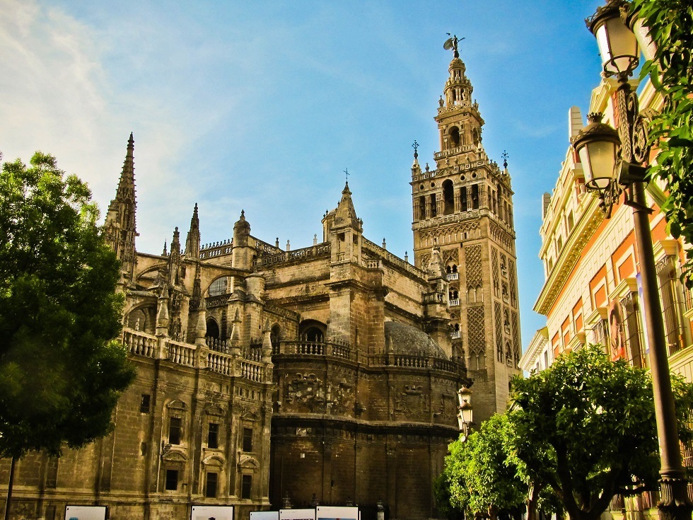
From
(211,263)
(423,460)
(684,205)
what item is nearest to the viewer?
(684,205)

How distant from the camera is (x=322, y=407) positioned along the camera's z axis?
114ft

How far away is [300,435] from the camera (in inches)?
1337

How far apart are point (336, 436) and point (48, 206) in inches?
859

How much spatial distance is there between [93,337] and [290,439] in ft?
64.6

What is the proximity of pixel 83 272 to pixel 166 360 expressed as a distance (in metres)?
9.91

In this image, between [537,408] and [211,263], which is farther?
[211,263]

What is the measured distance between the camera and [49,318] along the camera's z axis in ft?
48.9

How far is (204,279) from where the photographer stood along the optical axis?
41250 mm

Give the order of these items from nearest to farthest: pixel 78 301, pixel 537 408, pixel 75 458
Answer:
pixel 537 408 < pixel 78 301 < pixel 75 458

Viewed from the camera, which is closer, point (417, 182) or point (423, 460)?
point (423, 460)

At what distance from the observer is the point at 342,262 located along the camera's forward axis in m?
38.5

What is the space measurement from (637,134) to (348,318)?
31.2 meters

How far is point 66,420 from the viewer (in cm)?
1575

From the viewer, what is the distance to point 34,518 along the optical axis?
1964cm

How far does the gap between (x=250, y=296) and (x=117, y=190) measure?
8.38 m

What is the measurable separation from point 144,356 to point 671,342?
1766 cm

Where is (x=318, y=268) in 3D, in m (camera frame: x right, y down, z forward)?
(-1.60, 0.49, 41.38)

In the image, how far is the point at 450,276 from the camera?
193ft

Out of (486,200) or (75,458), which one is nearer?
(75,458)

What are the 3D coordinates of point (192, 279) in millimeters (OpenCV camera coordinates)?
(-8567, 1103, 40281)

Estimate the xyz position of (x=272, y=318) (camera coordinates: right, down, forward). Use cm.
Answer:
(-388, 304, 3794)

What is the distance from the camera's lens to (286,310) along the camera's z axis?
130ft
